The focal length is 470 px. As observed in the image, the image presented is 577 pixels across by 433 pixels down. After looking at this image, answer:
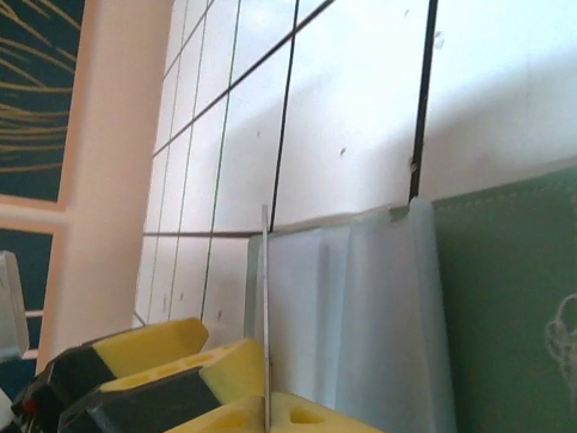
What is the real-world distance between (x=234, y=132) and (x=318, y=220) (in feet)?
0.44

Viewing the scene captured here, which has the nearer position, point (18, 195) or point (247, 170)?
point (247, 170)

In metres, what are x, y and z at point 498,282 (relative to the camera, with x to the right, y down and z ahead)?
(0.047, 0.015, 0.108)

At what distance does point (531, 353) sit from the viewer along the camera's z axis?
9.8cm

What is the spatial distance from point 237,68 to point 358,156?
17.8 cm

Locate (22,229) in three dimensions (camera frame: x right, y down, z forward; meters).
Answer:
(-0.349, 0.016, 0.594)

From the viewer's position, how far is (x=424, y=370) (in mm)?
95

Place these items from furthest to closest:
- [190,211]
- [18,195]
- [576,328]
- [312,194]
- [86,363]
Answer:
[18,195] → [190,211] → [86,363] → [312,194] → [576,328]

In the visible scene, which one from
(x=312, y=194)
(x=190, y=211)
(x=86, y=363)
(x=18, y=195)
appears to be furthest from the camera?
(x=18, y=195)

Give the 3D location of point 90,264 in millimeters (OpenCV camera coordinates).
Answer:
(-270, 66, 622)

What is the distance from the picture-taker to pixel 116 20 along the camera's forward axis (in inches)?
25.79

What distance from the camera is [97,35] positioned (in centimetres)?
64.5

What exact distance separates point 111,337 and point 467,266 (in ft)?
0.67

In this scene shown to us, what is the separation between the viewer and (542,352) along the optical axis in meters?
0.10

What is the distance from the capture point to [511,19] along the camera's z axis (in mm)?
118

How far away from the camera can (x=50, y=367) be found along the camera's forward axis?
225 mm

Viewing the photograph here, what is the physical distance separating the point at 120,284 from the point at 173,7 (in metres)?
0.37

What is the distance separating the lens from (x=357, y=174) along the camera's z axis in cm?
16.8

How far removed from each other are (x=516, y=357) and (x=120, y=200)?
0.61 metres

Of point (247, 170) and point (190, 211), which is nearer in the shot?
point (247, 170)

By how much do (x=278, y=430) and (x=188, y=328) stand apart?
20.8 centimetres

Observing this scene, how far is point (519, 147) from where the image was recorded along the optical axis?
0.362 feet

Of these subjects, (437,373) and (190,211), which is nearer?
(437,373)
